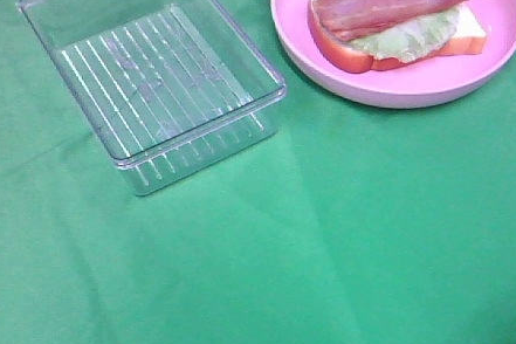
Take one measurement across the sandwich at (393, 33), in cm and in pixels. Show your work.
Physical size ≈ 14.4 cm
Opposite edges: (311, 33), (486, 33)
Apparent size = 486 − 311 = 175 px
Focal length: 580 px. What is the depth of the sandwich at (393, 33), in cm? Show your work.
Distance from the camera = focal length × physical size / apparent size = 580 × 14.4 / 175 = 47.7 cm
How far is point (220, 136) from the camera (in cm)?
41.5
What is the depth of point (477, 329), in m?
0.383
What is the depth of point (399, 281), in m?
0.394
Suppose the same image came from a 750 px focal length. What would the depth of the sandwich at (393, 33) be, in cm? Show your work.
Distance from the camera = focal length × physical size / apparent size = 750 × 14.4 / 175 = 61.7 cm
